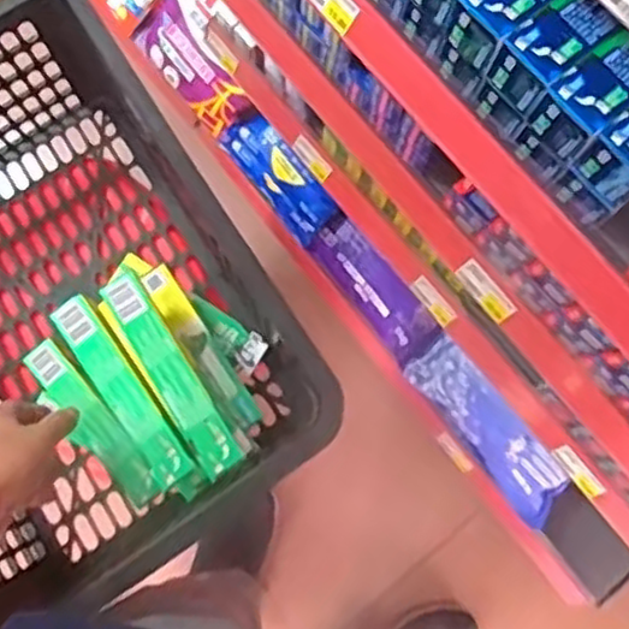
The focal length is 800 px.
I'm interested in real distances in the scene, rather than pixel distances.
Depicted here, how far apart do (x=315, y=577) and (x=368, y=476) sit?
6.65 inches

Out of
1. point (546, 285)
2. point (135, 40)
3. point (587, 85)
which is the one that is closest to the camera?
point (587, 85)

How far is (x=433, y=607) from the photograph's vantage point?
125.7 cm

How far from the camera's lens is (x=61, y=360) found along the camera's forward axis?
2.653 feet

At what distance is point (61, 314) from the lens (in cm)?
72.8

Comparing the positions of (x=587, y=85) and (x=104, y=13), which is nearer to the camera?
(x=587, y=85)

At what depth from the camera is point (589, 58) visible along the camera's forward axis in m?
0.463

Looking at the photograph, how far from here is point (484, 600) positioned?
129.1 centimetres

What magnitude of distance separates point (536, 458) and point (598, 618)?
269 millimetres

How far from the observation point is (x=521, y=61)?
1.541 ft

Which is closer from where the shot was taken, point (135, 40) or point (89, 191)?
point (89, 191)

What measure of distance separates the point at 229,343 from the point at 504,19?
19.48 inches

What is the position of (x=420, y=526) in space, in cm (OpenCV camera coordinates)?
(15.8, 30.9, 132.5)

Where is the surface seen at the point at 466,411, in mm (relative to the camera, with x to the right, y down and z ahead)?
(198, 119, 1118)

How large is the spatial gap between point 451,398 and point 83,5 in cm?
69.5

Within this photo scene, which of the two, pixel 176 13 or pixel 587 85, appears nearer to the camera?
pixel 587 85

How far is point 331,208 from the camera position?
115.8cm

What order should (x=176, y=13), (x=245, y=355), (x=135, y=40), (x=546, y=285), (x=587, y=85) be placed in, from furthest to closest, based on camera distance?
(x=135, y=40) → (x=176, y=13) → (x=245, y=355) → (x=546, y=285) → (x=587, y=85)

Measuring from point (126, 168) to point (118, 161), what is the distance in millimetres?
16

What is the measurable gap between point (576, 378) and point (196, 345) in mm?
580

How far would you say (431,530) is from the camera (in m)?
1.322

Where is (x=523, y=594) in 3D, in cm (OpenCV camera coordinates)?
(29.6, 38.5, 127.3)

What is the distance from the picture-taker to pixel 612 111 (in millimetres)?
459
